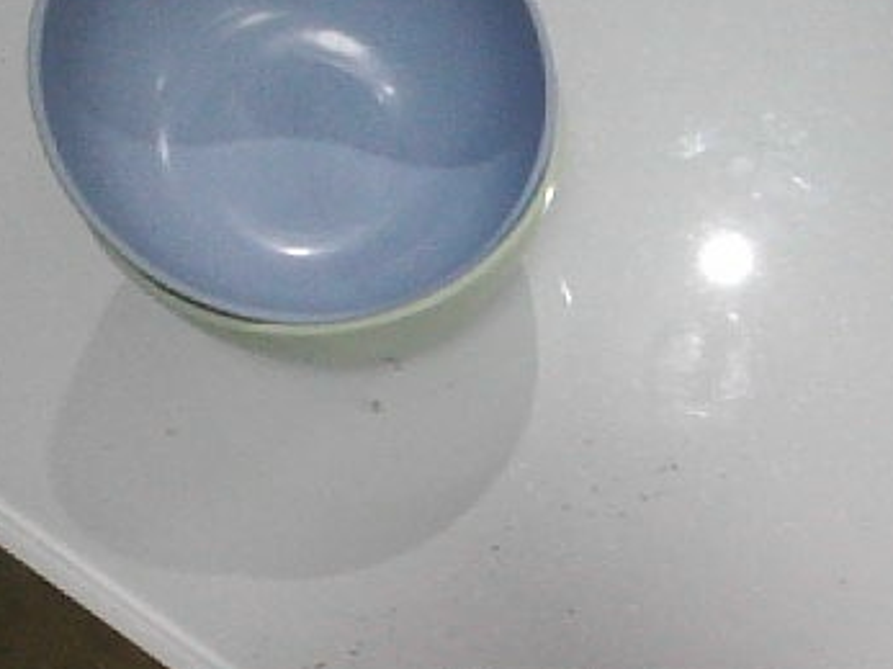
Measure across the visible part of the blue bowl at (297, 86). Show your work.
Real size: about 13.4 cm
Edges: (32, 84), (554, 84)
Apparent size = 554 - 32 = 522 px
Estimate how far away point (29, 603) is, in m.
1.158
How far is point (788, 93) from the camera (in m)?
0.431
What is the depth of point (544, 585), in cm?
35.7
